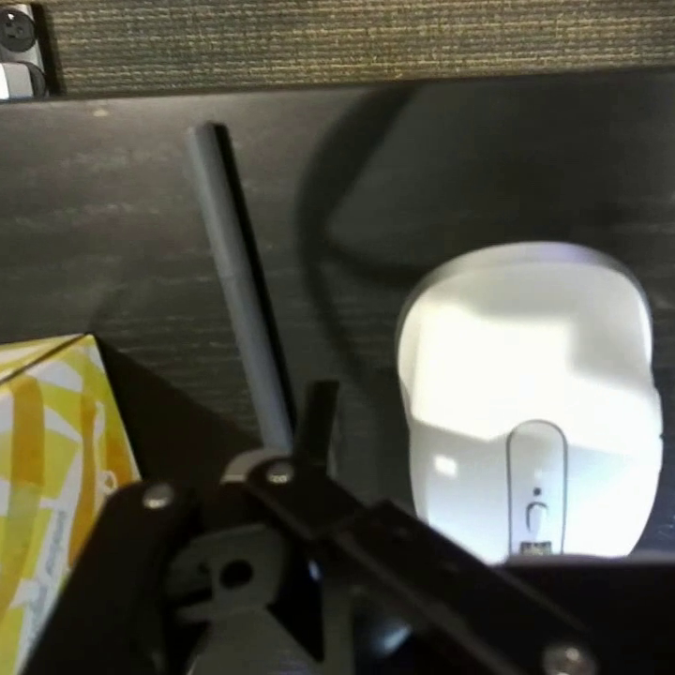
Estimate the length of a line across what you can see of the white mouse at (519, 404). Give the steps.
Real size ≈ 5.7 cm
Opposite edges: (405, 416), (656, 390)
Size in pixels = sqrt((656 - 405)^2 + (416 - 390)^2) = 252 px
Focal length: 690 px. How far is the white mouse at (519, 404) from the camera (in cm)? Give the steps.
Depth = focal length * real size / size in pixels = 690 * 5.7 / 252 = 15.6 cm
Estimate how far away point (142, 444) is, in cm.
19.4
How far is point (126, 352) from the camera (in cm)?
18.5
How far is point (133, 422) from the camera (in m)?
0.192
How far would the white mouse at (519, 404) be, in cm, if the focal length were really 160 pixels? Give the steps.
Depth = focal length * real size / size in pixels = 160 * 5.7 / 252 = 3.6 cm
